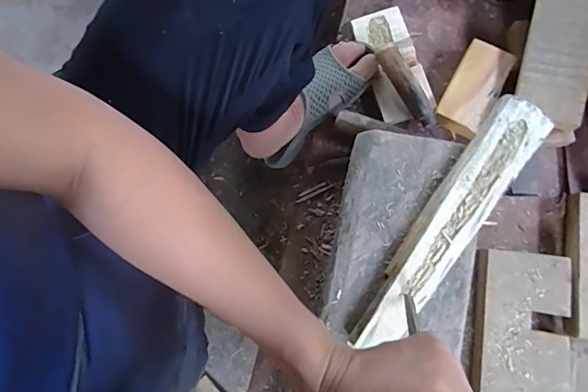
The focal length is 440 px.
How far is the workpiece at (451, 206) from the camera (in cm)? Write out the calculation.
Edges: (531, 103), (356, 348)
Actual span ≈ 31.6 cm
Span in pixels = √((531 − 356)² + (348 − 103)²) = 301 px
Distance from the camera = focal length × actual span / span in pixels = 440 × 31.6 / 301 = 46.2 cm
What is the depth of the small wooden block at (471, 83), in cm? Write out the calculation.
Edges: (498, 47), (452, 136)
Actual span ≈ 14.0 cm
Span in pixels = √((498 − 452)² + (136 − 47)²) = 100 px
Distance from the camera = focal length × actual span / span in pixels = 440 × 14.0 / 100 = 61.6 cm
